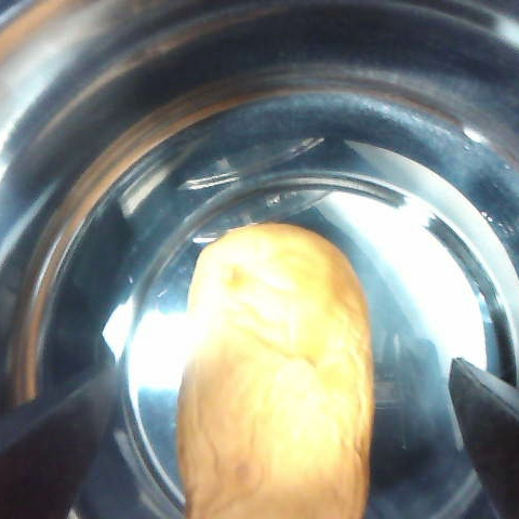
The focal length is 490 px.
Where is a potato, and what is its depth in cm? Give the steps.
Position in the image: (276, 397)
Edges: (185, 371), (372, 371)
Size in the image = 372 - 185 = 187 px
Actual size ≈ 4.4 cm
Depth = focal length * actual size / size in the image = 490 * 4.4 / 187 = 11.5 cm
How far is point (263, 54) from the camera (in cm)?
13.1
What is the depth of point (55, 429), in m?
0.09
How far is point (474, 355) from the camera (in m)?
0.17
